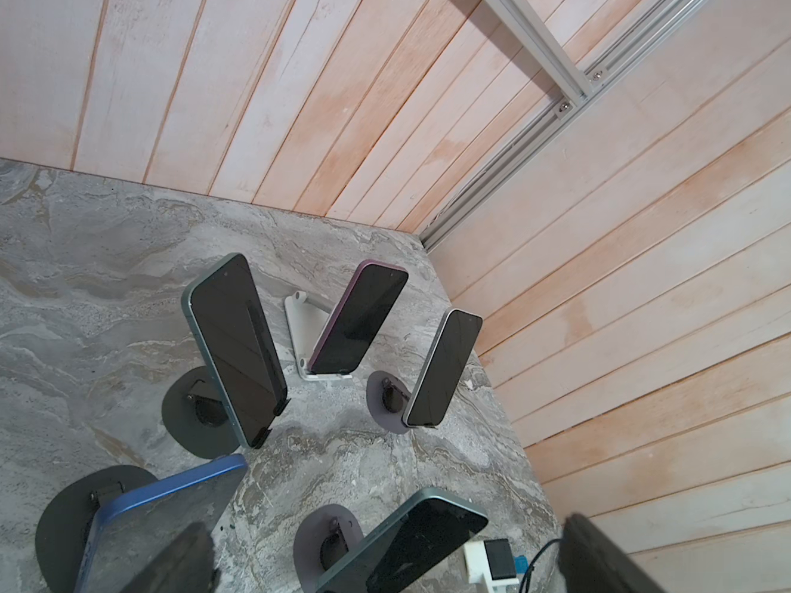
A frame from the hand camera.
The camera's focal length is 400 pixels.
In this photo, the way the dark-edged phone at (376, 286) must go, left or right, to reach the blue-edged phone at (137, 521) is left.
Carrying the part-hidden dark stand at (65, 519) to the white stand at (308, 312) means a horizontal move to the right in the frame.
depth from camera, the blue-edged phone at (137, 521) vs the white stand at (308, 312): closer
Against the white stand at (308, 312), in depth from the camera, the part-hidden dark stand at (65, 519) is closer.
